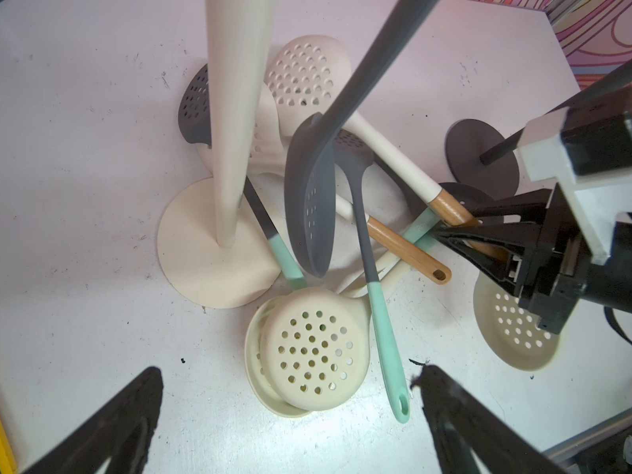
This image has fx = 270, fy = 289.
The wooden handle at column 384, row 236 is on the left or the right of the end effector?
Answer:
right
Find the depth of the wooden handle at column 384, row 236. [centimeters]
Answer:
28.8 cm
